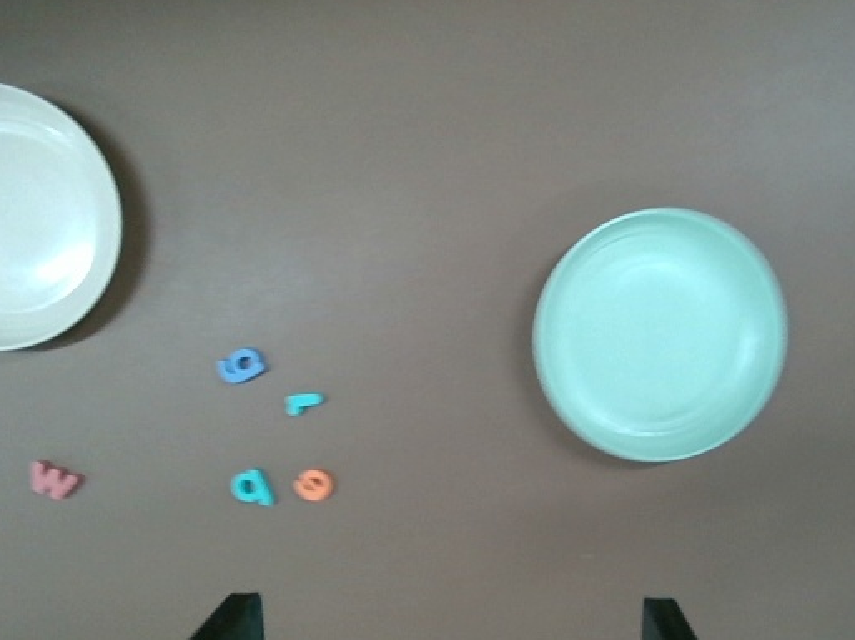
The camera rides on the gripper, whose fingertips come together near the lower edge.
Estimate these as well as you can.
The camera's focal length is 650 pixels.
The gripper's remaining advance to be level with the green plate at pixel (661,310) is 373 mm.
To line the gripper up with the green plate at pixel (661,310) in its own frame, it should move 145 mm to the right and 73 mm up.
